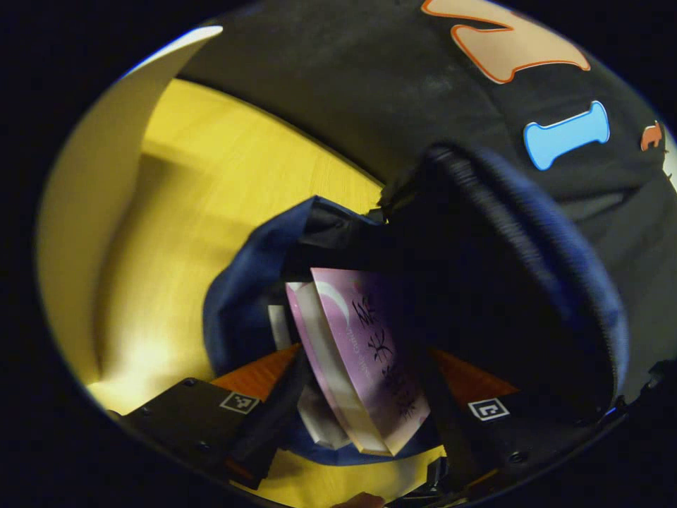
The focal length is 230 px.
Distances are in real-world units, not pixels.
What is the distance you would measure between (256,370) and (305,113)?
402mm

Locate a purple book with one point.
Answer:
(370, 346)

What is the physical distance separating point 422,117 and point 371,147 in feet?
0.384

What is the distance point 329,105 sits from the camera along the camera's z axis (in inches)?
11.41

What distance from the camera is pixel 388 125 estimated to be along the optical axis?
30.9 centimetres

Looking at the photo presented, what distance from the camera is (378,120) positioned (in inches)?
11.96

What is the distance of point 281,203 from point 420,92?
278mm

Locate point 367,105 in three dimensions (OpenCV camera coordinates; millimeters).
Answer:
(35, -264, 280)

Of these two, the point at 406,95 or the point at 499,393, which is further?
the point at 406,95

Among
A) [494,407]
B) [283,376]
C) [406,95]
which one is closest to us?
[494,407]

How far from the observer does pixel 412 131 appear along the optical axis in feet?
1.006

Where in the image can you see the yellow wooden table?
(200, 183)

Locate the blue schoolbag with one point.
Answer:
(236, 303)

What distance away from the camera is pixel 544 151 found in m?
0.240

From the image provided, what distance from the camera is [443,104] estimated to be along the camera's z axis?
0.245m

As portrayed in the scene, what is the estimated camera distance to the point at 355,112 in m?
0.298

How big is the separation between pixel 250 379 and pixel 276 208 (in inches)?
9.17

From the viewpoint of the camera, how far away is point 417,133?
30.7cm

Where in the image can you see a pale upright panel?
[102,141]

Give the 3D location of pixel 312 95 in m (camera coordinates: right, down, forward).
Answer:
(-0.053, -0.280, 0.271)

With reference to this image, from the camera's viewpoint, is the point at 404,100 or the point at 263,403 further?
the point at 404,100
